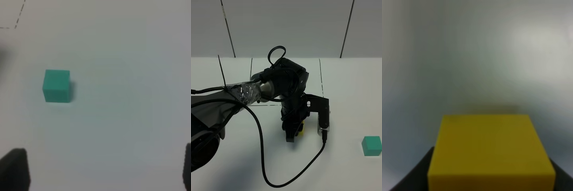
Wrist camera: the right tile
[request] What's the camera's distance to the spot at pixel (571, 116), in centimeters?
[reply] 12.4
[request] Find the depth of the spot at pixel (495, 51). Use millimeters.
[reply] 116
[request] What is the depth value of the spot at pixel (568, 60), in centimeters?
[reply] 11.5
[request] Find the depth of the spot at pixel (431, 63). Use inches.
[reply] 4.7
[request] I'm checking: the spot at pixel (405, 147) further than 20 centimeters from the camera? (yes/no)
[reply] no
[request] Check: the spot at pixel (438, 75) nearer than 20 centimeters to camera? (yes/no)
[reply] yes
